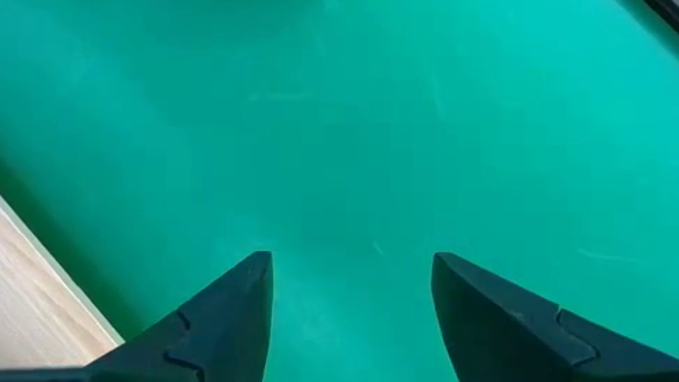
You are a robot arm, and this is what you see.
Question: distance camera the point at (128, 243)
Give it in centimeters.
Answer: 36.2 cm

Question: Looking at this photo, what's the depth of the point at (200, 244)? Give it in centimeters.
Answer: 36.2 cm

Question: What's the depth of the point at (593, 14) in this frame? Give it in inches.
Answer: 15.0 in

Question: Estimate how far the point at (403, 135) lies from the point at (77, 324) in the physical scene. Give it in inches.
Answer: 11.1 in

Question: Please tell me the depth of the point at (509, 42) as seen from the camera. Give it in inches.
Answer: 14.9 in

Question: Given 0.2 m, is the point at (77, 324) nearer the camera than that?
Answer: no

